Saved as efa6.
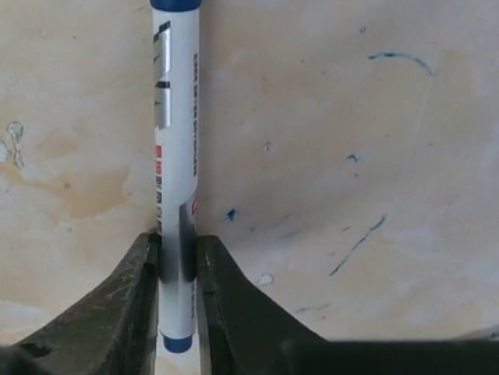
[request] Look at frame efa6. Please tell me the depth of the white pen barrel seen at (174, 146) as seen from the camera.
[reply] 12.5 centimeters
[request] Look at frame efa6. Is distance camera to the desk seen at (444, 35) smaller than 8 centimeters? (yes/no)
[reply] no
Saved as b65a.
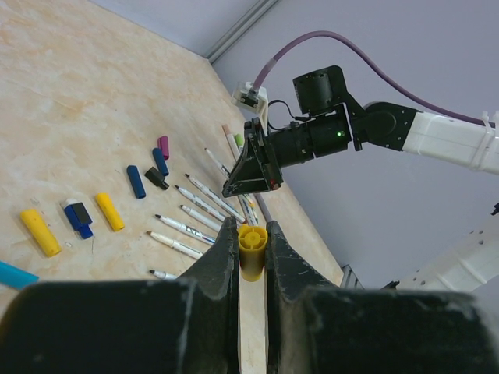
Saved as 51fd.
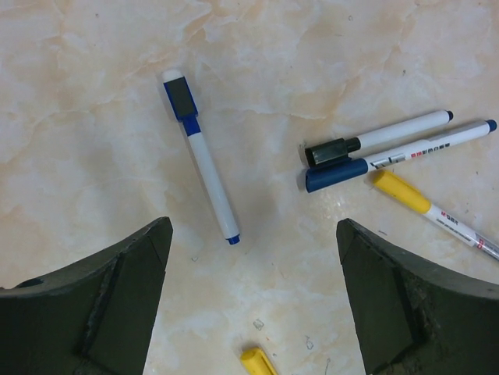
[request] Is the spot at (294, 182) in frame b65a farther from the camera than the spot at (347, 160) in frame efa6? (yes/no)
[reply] yes
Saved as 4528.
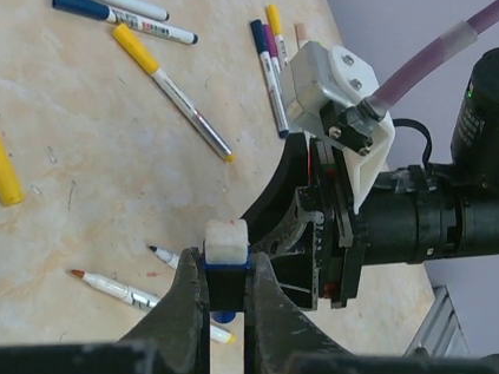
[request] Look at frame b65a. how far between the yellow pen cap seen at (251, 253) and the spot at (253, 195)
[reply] 50.5 centimeters
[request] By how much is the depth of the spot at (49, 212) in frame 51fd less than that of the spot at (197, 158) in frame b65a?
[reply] 34.0 centimeters
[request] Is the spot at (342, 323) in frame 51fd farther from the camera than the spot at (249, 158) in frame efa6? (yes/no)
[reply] yes
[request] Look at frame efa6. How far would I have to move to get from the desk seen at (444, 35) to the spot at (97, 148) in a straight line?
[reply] 8.8 centimeters
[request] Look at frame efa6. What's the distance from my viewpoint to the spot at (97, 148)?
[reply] 13.3 centimeters
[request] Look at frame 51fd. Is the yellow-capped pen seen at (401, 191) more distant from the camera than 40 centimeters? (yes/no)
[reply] no
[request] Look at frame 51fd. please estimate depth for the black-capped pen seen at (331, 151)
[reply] 19.0 centimeters
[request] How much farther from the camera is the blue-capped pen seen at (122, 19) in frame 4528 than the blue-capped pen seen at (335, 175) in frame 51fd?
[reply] 14.9 centimeters
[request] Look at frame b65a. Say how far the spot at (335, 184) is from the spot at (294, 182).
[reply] 11.3 centimeters
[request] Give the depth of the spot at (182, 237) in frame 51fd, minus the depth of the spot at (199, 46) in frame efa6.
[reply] 6.9 centimeters
